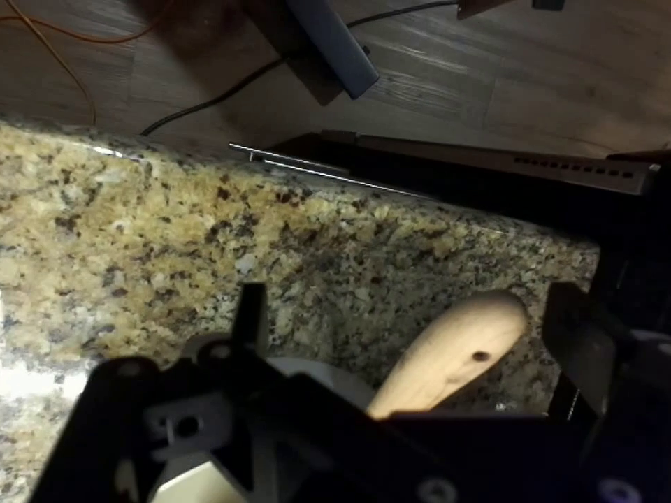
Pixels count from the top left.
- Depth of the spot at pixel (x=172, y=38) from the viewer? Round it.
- 1.04 m
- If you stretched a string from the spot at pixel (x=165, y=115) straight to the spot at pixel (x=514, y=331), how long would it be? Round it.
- 1.05 m
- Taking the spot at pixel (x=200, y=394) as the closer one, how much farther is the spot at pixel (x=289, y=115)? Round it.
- 1.04 m
